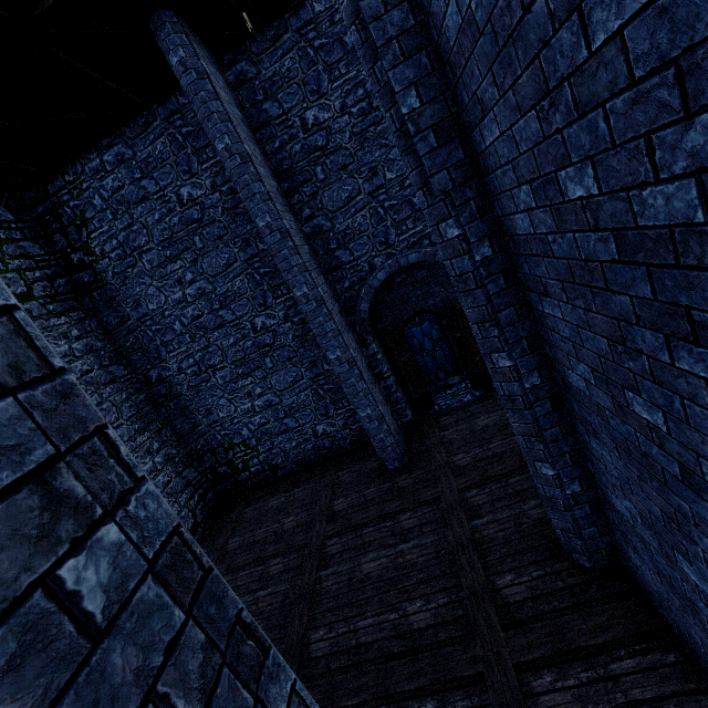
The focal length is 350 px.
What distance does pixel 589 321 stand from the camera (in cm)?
249

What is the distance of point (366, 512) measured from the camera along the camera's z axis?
7.52 metres

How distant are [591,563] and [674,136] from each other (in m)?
5.12

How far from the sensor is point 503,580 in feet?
16.3

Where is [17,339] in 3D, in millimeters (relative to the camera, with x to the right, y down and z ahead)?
(-853, -38, 896)

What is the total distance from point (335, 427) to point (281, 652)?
17.4ft

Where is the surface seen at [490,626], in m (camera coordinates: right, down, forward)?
(1.73, 3.46, 4.49)

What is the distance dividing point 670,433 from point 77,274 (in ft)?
38.9

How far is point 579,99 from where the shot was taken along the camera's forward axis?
164 cm

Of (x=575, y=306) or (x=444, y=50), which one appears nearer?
(x=575, y=306)

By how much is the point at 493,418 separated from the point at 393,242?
4877 millimetres

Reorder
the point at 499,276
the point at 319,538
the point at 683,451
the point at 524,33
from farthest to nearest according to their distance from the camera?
the point at 319,538
the point at 499,276
the point at 683,451
the point at 524,33

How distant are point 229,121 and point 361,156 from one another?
2.89 metres

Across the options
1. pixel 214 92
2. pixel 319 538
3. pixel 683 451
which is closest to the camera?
pixel 683 451

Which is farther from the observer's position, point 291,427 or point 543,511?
point 291,427

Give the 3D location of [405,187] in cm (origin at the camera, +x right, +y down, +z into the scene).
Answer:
(119, -384, 817)

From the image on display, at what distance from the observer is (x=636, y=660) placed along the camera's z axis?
3.62m

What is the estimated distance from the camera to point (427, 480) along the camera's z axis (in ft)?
24.9

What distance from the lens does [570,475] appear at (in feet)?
13.6

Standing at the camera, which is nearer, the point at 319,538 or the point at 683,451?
the point at 683,451

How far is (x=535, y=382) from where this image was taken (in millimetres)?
3838

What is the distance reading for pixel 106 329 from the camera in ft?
31.4

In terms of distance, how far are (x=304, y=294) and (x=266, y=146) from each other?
3.80m
